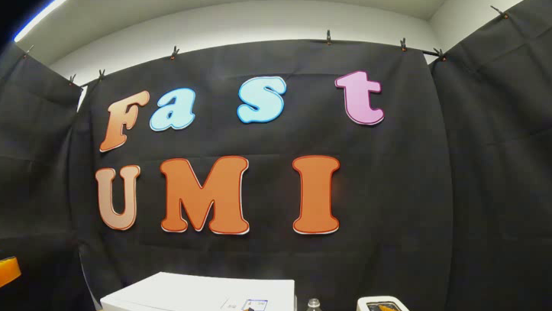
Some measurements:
(1) I want to know how far the surface at x=495, y=185 is from the camera. (Unit: metres) Return JSON.
Solution: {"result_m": 0.572}
(2) Compared with the surface at x=218, y=127, is the surface at x=365, y=247 farther from the camera? Return JSON.
Solution: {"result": false}
(3) Please tell me the depth of the surface at x=116, y=179 as seen from the camera. (Unit: metres) Return JSON.
Solution: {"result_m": 0.928}
(4) Check: the surface at x=459, y=238 nearer than 0.4 metres to camera? Return JSON.
Solution: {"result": false}
(5) What's the camera depth reading for the surface at x=404, y=98? (Unit: metres) Return JSON.
Solution: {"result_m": 0.896}
(6) Is the gap between the camera and the surface at x=397, y=58 smaller than 0.4 metres? Return JSON.
Solution: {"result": false}
